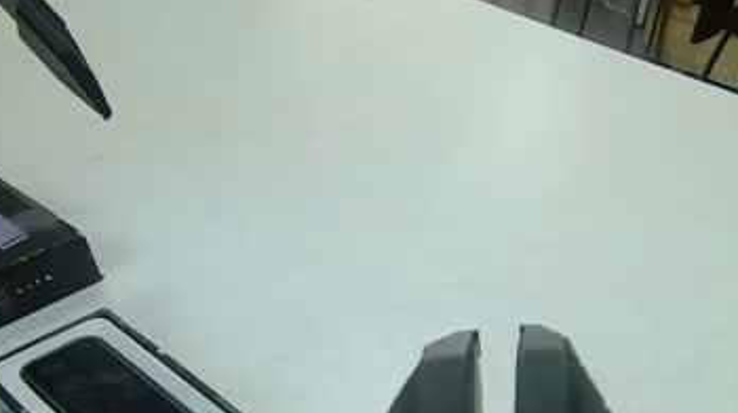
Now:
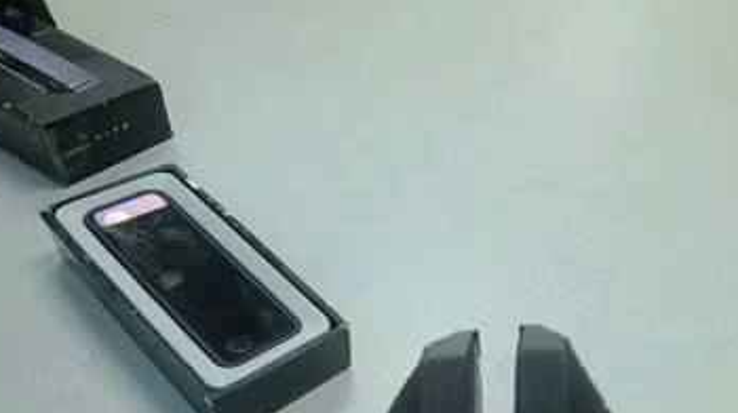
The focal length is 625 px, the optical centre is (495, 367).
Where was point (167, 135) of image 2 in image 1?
[94, 281]
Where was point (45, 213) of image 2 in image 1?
out of view
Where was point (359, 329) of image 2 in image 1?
out of view
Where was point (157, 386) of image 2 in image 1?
out of view
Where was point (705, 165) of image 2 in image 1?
[616, 248]
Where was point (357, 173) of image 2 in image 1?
[288, 293]
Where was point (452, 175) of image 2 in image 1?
[379, 285]
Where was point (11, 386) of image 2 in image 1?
out of view
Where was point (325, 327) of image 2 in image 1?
out of view
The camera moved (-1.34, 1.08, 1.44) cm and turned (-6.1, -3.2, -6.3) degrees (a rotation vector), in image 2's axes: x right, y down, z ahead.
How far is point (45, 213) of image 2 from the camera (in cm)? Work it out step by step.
Same point in image 1: out of view, so can't triangulate
Estimated depth ≈ 21.3 cm
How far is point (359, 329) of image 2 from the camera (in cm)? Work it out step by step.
Same point in image 1: out of view, so can't triangulate
Estimated depth ≈ 22.9 cm
